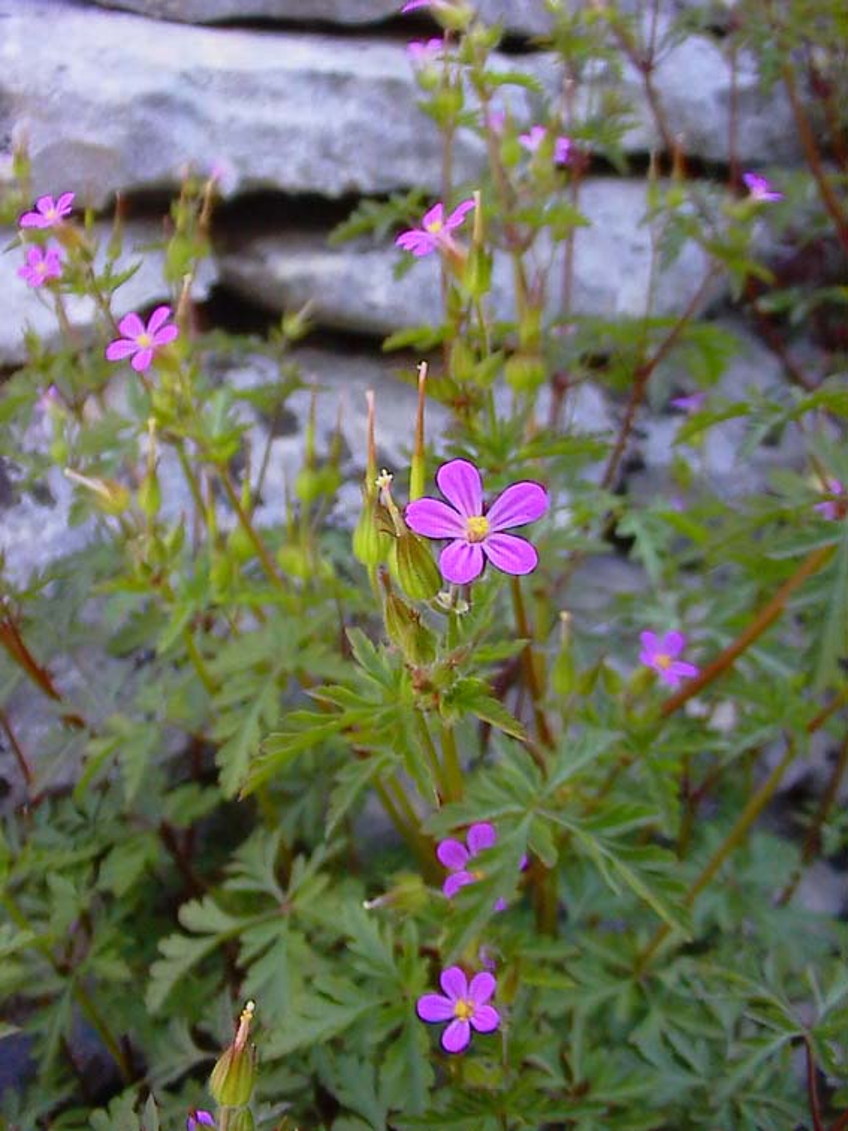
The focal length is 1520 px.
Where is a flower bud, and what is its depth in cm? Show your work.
Location: (235, 1067)
Opposite edges: (231, 1125), (250, 1001)
Size in the image = sqrt((250 - 231)^2 + (1125 - 1001)^2) = 125 px
True size: about 1.3 cm
Distance = focal length * true size / size in the image = 1520 * 1.3 / 125 = 15.8 cm
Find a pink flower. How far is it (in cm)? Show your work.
Location: (477, 524)
Opposite edges: (407, 506), (537, 554)
Size in the image = sqrt((537 - 407)^2 + (554 - 506)^2) = 139 px
True size: about 1.4 cm
Distance = focal length * true size / size in the image = 1520 * 1.4 / 139 = 15.3 cm
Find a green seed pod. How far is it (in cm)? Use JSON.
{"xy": [416, 567], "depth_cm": 15.5}
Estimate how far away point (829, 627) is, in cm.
17.2
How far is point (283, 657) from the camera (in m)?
0.209
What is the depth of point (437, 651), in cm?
16.0
